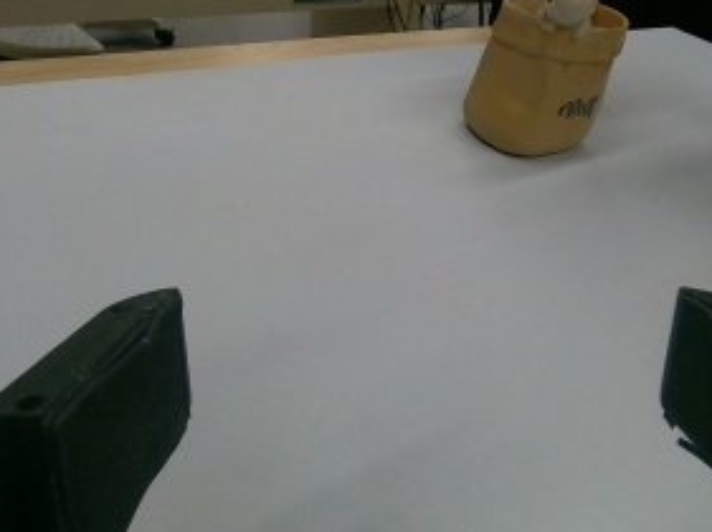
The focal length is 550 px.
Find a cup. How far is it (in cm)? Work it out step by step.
Location: (540, 92)
Edges: (483, 53), (602, 96)
Size in the image = sqrt((602 - 483)^2 + (96 - 53)^2) = 127 px
Real size: about 7.5 cm
Distance from the camera = focal length * real size / size in the image = 550 * 7.5 / 127 = 32.5 cm
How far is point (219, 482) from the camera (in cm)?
15.9
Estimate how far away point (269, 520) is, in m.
0.153
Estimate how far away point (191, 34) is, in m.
2.068
